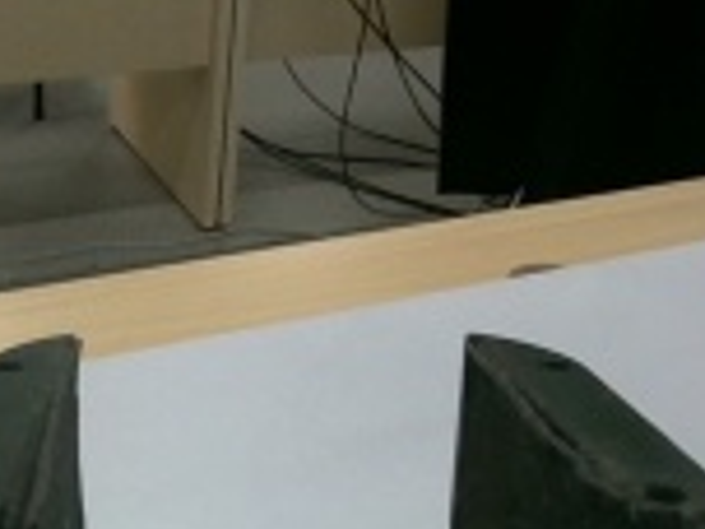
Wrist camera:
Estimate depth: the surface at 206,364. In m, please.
0.422 m.
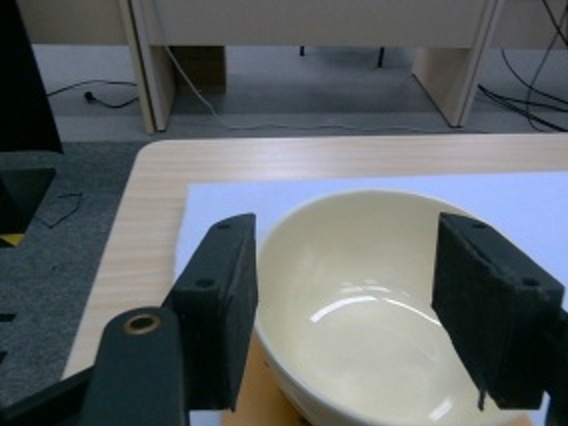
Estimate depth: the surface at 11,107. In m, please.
1.169 m.
